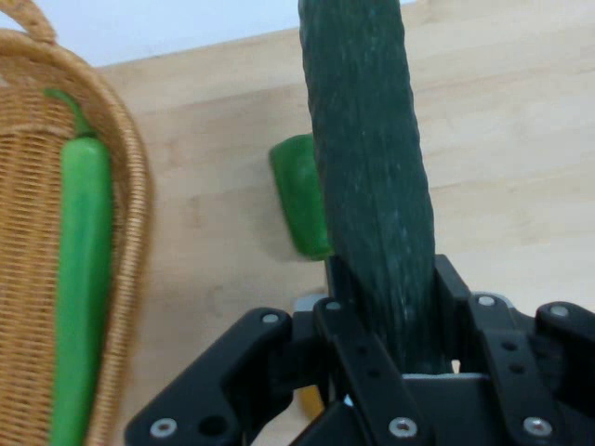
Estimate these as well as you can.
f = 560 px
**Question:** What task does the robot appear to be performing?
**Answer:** The robot appears to be picking up vegetables and placing them in a wicker basket.

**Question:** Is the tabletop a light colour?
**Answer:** Yes, it is.

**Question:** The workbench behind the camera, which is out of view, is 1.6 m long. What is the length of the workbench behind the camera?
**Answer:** 1.6 m

**Question:** Taking 0.6 m as the threshold, is the point at (481,94) beyond it from the camera?
**Answer:** No

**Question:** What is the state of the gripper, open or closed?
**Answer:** The gripper is closed around an object.

